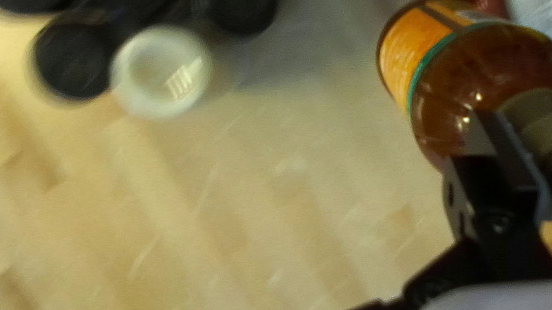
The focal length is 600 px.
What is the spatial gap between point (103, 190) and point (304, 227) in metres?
0.151

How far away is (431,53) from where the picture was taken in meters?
0.194

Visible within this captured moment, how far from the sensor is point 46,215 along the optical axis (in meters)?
0.457

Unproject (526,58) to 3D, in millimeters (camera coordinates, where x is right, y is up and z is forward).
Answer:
(76, 30, 175)

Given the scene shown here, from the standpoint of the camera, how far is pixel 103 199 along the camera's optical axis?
0.452 meters

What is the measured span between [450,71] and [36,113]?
341 millimetres

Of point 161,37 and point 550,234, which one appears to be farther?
point 550,234

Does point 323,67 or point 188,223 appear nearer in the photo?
point 323,67

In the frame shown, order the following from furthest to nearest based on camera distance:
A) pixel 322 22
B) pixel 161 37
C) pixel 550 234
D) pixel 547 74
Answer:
pixel 550 234, pixel 322 22, pixel 161 37, pixel 547 74

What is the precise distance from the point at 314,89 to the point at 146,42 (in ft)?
0.534

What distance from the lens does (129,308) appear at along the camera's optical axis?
0.470 metres

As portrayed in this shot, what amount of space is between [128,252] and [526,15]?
0.325 m

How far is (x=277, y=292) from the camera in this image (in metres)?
0.462

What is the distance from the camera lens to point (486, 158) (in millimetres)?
143

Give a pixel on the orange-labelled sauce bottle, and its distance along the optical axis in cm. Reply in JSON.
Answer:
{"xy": [480, 73], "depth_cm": 17.6}

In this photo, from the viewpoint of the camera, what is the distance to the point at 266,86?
42.7cm

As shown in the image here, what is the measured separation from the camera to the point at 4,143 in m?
0.446

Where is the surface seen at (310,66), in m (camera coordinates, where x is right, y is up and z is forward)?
(0.025, 0.063, 0.422)
